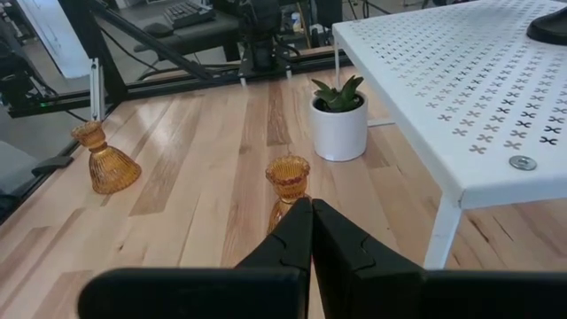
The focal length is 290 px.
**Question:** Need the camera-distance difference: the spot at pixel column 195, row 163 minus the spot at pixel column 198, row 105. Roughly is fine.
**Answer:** -173 mm

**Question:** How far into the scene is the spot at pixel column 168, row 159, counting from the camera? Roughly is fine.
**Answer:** 455 mm

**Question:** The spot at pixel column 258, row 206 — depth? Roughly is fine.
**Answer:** 342 mm

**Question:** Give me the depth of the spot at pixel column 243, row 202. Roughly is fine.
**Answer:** 351 mm

